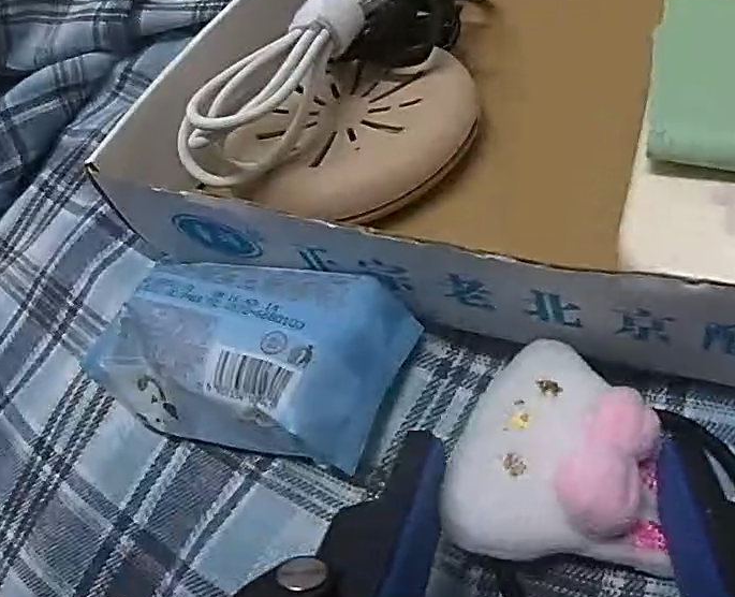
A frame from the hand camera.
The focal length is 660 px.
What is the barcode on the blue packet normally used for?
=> It is scanned to identify the product, usually at a checkout.
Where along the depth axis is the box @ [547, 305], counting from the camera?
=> About 12.7 centimeters.
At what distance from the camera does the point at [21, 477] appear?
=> About 17.8 centimeters.
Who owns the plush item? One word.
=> Unknown
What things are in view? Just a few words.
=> Open box, blue packet, white plush item, cables, round beige disc, plaid cloth, gripper
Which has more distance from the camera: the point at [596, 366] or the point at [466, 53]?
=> The point at [466, 53].
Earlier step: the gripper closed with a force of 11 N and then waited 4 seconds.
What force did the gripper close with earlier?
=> The gripper closed with a force of 11 N.
